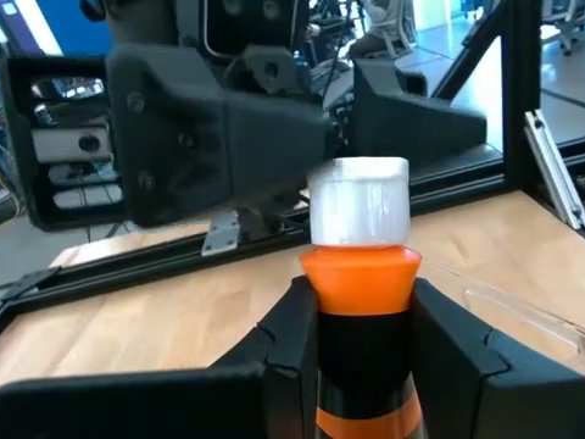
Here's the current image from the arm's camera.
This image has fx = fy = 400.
**I want to know how far the spot at pixel (146, 149) is from the camera. (in millimeters)**
124 millimeters or so.

**Work out how far the spot at pixel (529, 81) is from the camera's viewpoint. (in millimeters)**
The depth is 429 millimeters.

**Relative to the camera, is the spot at pixel (432, 400) nearer than the spot at pixel (229, 343)?**
Yes.

**Would you say the spot at pixel (475, 27) lies more than 900 millimeters from where the camera is?**
No.

**Depth-wise, which is further back, the spot at pixel (289, 295) or the spot at pixel (85, 299)?**
The spot at pixel (85, 299) is farther.

**dist the spot at pixel (146, 149) to the spot at pixel (432, 400) in millimeters?**
Somewhere around 104 millimeters.

